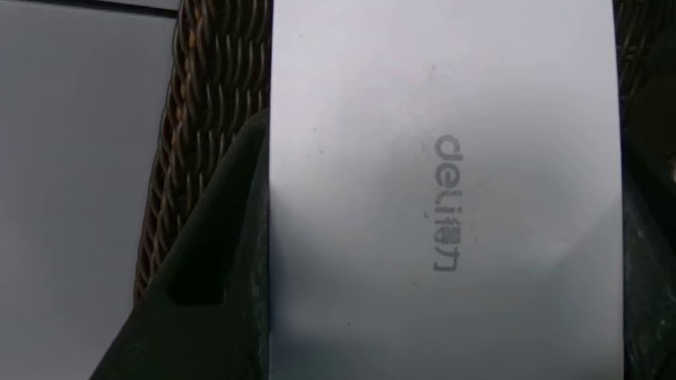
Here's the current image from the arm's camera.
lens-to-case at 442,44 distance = 100 mm.
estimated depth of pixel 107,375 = 77 mm.
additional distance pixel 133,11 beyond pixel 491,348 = 131 mm.
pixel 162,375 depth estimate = 76 mm.
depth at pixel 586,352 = 98 mm.
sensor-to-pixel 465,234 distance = 100 mm.
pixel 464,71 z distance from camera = 100 mm.
